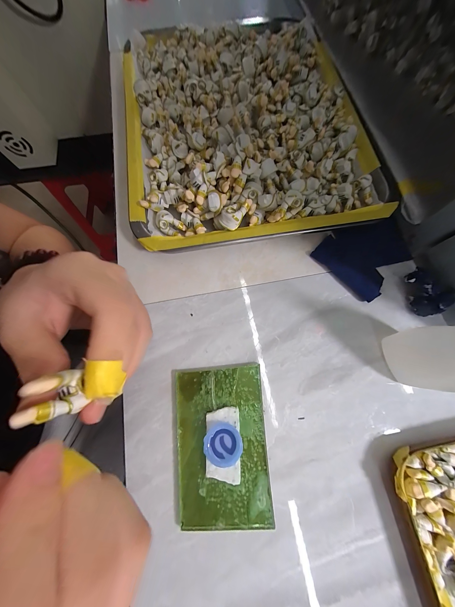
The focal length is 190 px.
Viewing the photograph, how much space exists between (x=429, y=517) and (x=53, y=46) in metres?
0.802

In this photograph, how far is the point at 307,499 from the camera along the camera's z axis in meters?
0.139

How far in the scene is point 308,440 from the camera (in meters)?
0.149

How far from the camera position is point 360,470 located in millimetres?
144

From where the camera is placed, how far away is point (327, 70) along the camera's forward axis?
0.236 m

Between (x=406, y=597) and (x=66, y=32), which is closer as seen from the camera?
(x=406, y=597)

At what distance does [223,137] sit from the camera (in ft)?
0.642

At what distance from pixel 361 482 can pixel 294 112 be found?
35.3cm

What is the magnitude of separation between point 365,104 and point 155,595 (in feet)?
1.787

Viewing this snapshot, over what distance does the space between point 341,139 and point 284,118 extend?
6.5 cm

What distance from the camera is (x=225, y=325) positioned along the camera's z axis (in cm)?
17.4

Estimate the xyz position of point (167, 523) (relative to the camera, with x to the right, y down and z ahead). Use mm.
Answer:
(-42, 153, 134)

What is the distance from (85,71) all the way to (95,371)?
24.49 inches

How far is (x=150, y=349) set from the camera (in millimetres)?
169

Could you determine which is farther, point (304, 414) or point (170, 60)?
point (170, 60)

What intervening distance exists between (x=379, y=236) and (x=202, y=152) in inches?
7.76

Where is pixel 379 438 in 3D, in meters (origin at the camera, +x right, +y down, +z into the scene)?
(0.116, 0.103, 0.148)

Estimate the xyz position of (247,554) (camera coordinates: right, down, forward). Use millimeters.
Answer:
(14, 168, 130)

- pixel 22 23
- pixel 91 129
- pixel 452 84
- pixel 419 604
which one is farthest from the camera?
pixel 91 129

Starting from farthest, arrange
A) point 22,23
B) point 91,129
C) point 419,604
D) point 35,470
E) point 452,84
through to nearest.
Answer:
point 91,129
point 22,23
point 452,84
point 419,604
point 35,470

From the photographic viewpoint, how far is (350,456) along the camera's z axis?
14.6 centimetres

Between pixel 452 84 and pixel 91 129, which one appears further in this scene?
pixel 91 129

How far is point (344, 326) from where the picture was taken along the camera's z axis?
0.174 meters
